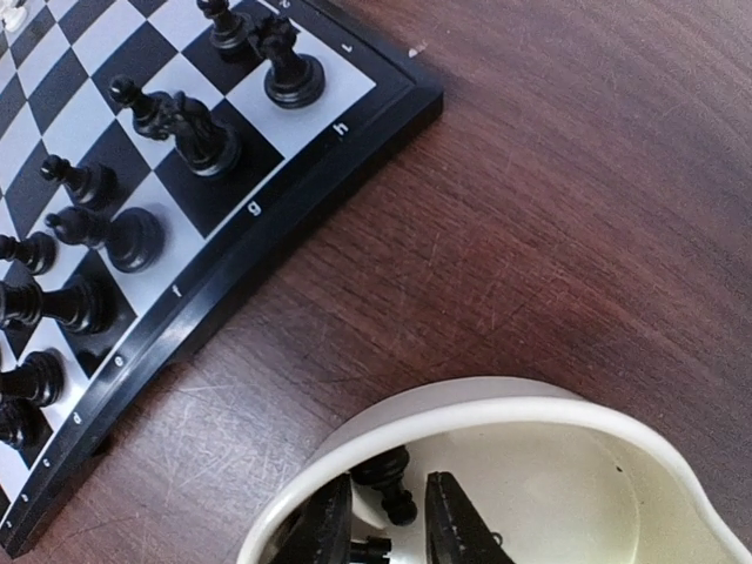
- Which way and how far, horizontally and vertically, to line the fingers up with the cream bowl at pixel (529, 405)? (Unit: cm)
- right 2.6 centimeters, up 3.7 centimeters
